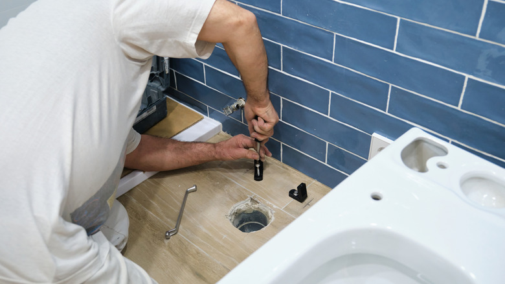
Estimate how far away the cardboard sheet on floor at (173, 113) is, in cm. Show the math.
Opposite edges: (122, 176), (202, 115)
Actual size ≈ 34.9 cm
Size in pixels = √((202 − 122)² + (176 − 115)²) = 101 px
Focal length ≈ 480 px
Depth = focal length × actual size / size in pixels = 480 × 34.9 / 101 = 165.9 cm
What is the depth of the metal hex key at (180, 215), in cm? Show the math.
Opposite edges: (194, 184), (168, 239)
Actual size ≈ 16.6 cm
Size in pixels = √((194 − 168)² + (239 − 184)²) = 61 px
Depth = focal length × actual size / size in pixels = 480 × 16.6 / 61 = 130.6 cm
